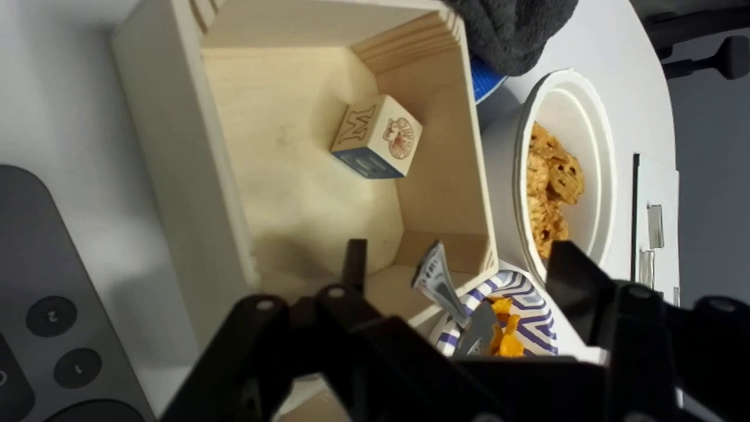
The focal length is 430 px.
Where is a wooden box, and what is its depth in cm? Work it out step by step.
Pixel: (246, 71)
Endpoints: (150, 174), (480, 150)
Span in pixels = √((480 - 150)² + (174 - 150)²) = 331 px
Actual span ≈ 14.3 cm
Depth = focal length × actual span / span in pixels = 430 × 14.3 / 331 = 18.6 cm
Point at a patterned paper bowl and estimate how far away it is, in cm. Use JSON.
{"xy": [508, 285], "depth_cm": 27.7}
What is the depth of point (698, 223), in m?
1.378
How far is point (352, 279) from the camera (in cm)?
12.9
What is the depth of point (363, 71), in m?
0.234
